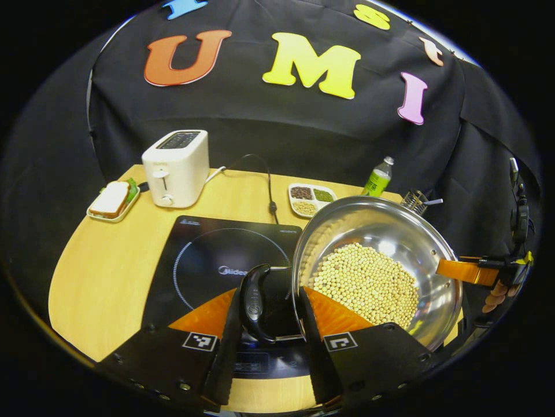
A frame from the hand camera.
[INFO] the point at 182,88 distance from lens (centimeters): 47.6
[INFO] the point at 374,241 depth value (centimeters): 25.8
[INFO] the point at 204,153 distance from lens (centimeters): 48.3
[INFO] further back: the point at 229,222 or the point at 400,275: point at 229,222
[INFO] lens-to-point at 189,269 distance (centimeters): 26.4
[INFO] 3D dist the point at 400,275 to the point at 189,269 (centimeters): 33.7
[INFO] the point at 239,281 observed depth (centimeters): 26.9
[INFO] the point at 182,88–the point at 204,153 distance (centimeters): 35.5
